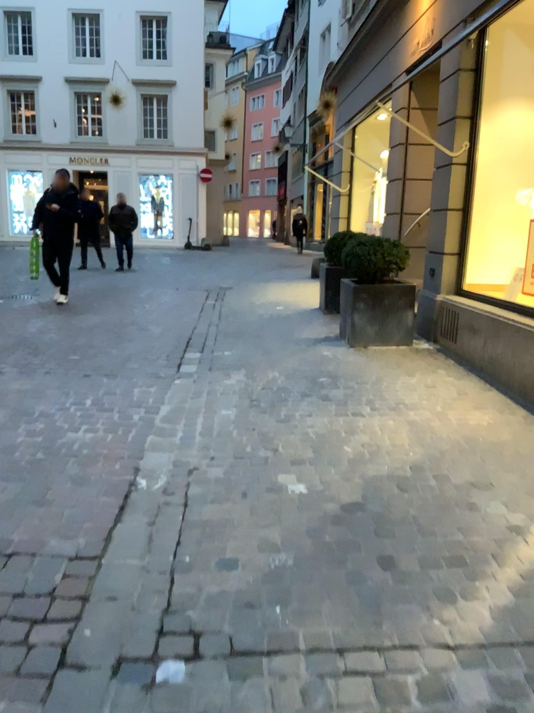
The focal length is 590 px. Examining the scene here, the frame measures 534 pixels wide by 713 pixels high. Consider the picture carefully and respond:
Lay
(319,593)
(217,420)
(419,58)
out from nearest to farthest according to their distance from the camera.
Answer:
(319,593) < (217,420) < (419,58)

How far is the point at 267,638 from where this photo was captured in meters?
1.77

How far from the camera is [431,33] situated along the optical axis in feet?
12.7

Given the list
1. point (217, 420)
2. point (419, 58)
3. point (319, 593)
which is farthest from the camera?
point (419, 58)

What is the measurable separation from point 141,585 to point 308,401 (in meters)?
2.11

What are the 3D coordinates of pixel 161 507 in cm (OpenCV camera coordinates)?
(-45, 68, 256)

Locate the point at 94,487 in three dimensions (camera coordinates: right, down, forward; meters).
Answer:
(-0.78, 0.63, 2.69)

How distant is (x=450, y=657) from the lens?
1.69 meters

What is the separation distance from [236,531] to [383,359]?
2.90m

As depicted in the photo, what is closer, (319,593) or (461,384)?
(319,593)

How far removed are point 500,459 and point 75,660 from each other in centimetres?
225

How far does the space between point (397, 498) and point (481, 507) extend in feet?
1.15

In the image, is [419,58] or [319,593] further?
[419,58]

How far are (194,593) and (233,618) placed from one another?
19 centimetres

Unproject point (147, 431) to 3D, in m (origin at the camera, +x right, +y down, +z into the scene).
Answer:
(-0.68, 0.47, 3.40)

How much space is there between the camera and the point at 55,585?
2.00 m

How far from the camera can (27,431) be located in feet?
10.7

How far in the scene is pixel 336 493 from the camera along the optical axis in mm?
2684

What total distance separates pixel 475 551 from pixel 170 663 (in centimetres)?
120

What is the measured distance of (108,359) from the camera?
15.8 ft

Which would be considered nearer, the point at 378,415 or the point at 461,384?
the point at 378,415

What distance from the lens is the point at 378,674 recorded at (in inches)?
64.3

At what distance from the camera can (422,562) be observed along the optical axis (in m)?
2.15
